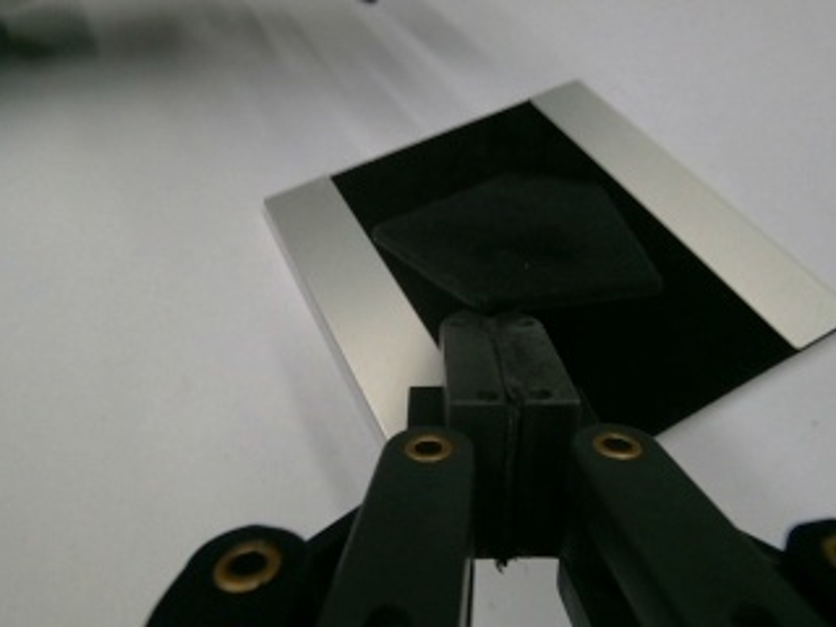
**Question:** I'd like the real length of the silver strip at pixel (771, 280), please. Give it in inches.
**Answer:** 6.1

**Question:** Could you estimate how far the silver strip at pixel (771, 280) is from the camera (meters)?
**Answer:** 0.204

